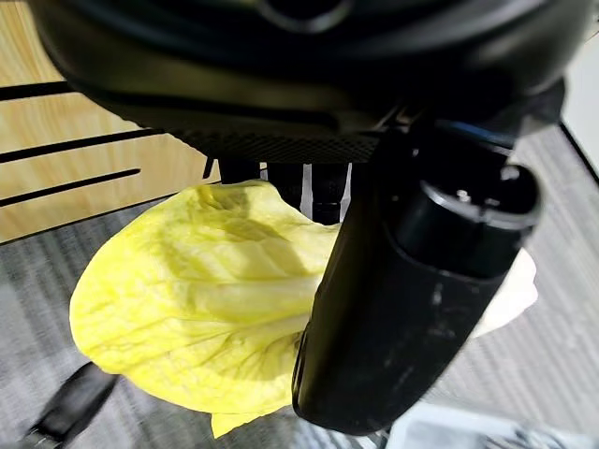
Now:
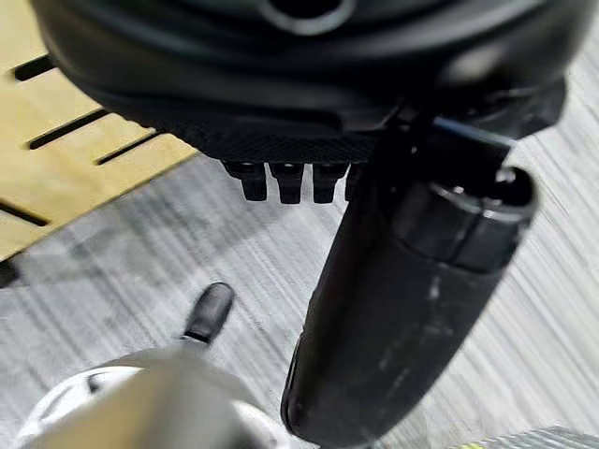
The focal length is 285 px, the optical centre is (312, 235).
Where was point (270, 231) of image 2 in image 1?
hidden
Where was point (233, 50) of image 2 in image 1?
on the gripper
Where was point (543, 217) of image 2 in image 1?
hidden
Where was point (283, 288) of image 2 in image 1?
hidden
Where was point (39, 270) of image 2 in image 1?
out of view
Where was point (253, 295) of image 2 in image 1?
hidden
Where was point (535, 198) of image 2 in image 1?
on the gripper
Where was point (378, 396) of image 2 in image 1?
on the gripper
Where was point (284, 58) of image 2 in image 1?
on the gripper
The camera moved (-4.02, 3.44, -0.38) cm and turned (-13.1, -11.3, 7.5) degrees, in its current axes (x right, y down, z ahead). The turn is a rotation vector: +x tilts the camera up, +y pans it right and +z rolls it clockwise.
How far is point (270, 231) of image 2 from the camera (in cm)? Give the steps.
Same point in image 1: hidden, so can't triangulate
Estimated depth ≈ 67.5 cm
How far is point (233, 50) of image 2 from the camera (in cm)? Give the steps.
Same point in image 1: it moves with the camera, so can't triangulate
Estimated depth ≈ 4.3 cm
